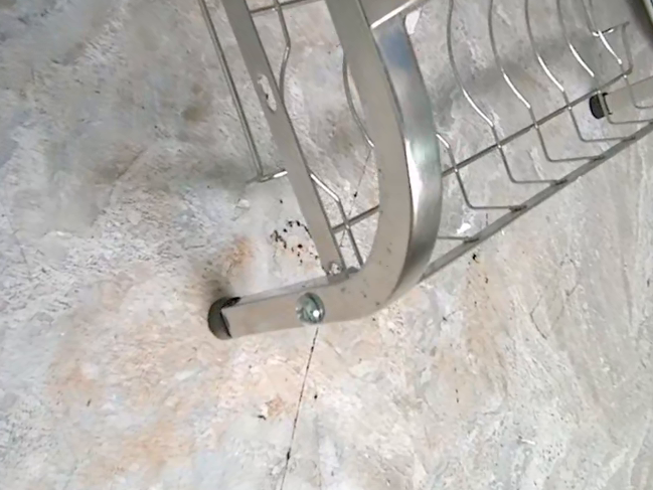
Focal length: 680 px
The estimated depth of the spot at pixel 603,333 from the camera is 42.6 cm.
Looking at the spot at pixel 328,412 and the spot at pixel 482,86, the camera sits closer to the spot at pixel 328,412.
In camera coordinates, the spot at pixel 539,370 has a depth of 39.1 cm.
